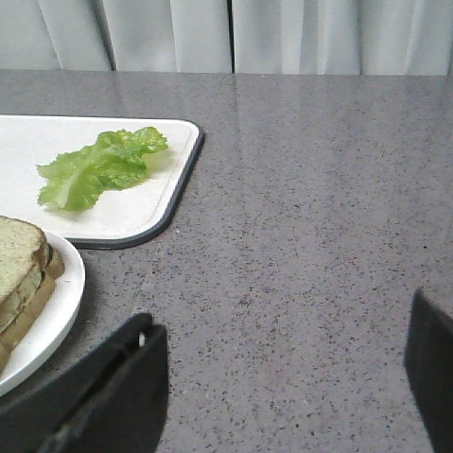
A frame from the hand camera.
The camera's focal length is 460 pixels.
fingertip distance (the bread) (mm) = 296
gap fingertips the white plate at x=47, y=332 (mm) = 274
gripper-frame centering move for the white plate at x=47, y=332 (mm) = left 165, then down 123
